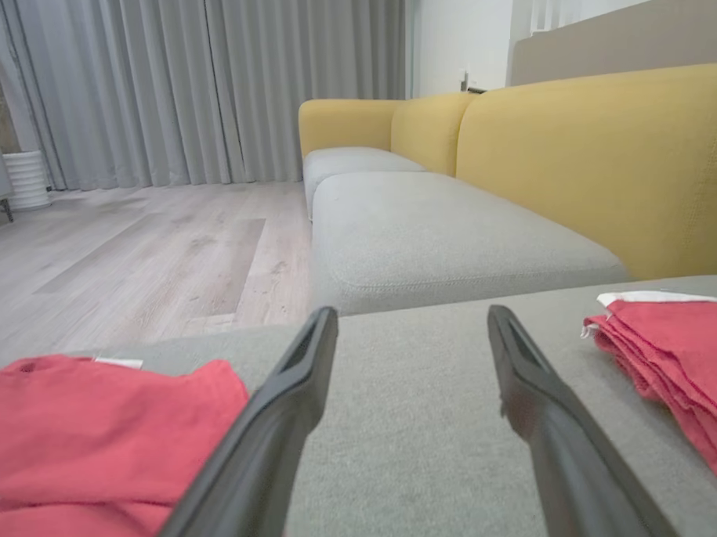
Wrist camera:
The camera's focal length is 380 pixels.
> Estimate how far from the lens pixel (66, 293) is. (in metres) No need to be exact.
1.4
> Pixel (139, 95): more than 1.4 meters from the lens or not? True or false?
True.
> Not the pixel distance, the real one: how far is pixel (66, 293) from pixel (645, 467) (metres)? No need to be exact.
1.7
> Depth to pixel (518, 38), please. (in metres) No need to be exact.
1.7
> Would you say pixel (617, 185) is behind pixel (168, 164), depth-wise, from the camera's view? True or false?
False.
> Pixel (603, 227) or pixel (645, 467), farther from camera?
pixel (603, 227)
